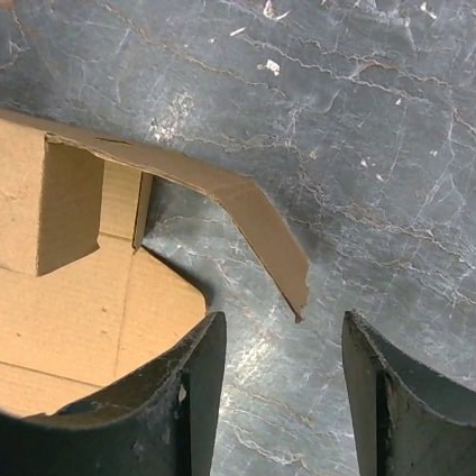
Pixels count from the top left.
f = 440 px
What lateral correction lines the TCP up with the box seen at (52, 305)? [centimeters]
12.9 cm to the left
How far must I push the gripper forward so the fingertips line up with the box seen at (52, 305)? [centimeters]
approximately 6.0 cm
